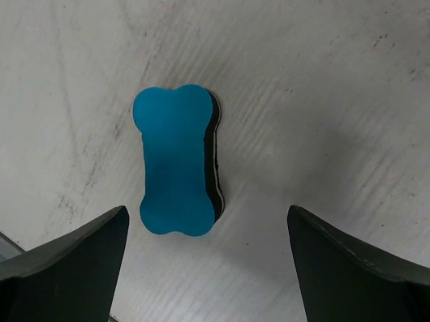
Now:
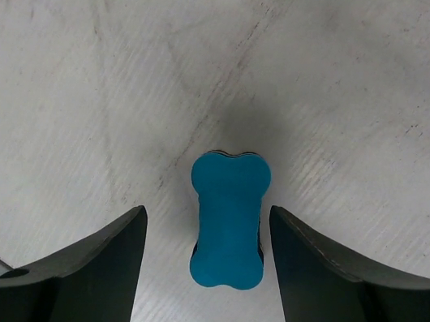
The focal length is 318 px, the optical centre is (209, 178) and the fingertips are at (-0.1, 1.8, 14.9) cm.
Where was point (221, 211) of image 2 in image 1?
[165, 149]
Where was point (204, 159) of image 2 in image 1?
[142, 95]
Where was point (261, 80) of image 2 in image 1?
[205, 9]
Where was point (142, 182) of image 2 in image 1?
[100, 133]
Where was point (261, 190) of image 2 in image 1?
[203, 122]
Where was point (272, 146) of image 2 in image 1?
[223, 79]
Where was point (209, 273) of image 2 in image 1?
[160, 219]
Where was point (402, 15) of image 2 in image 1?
out of view
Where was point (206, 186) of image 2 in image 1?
[147, 123]
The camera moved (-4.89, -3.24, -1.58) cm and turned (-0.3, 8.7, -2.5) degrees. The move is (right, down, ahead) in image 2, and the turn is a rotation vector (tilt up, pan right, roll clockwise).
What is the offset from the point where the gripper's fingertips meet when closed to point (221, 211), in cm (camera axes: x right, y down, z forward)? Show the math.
In image 1: (165, 149)
Lens distortion: small
Without the rotation = (165, 149) rotated by (0.3, -8.7, 2.5) degrees = (116, 143)
Disparity in x = 116 - 221 = -105 px
Pixels from centre = 116 - 209 = -93 px
Depth = (focal length × move right - pixels from centre × move ahead) / disparity = (318 × (-4.89) - (-93) × (-1.58)) / (-105) = (-1555.02 - 146.94) / (-105) = -1701.96 / (-105) = 16.2 cm
Right of the camera = (x - centre x) × depth / focal length = (221 - 209) × 16.2 / 318 = 0.6 cm
Down from the camera = (y - centre y) × depth / focal length = (211 - 178) × 16.2 / 318 = 1.7 cm
Offset = (right, down, depth) - fingertips = (0.6, 1.7, 16.2) - (-0.1, 1.8, 14.9) = (0.7, -0.1, 1.3) cm
Between the fingers? maybe
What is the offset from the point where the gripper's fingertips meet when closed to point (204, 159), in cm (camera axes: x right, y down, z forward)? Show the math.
In image 1: (142, 95)
Lens distortion: small
Without the rotation = (142, 95) rotated by (0.3, -8.7, 2.5) degrees = (93, 85)
Disparity in x = 93 - 204 = -111 px
Pixels from centre = 93 - 209 = -116 px
Depth = (focal length × move right - pixels from centre × move ahead) / disparity = (318 × (-4.89) - (-116) × (-1.58)) / (-111) = (-1555.02 - 183.28) / (-111) = -1738.3 / (-111) = 15.7 cm
Right of the camera = (x - centre x) × depth / focal length = (204 - 209) × 15.7 / 318 = -0.2 cm
Down from the camera = (y - centre y) × depth / focal length = (159 - 178) × 15.7 / 318 = -0.9 cm
Offset = (right, down, depth) - fingertips = (-0.2, -0.9, 15.7) - (-0.1, 1.8, 14.9) = (-0.1, -2.7, 0.8) cm
Between the fingers? no
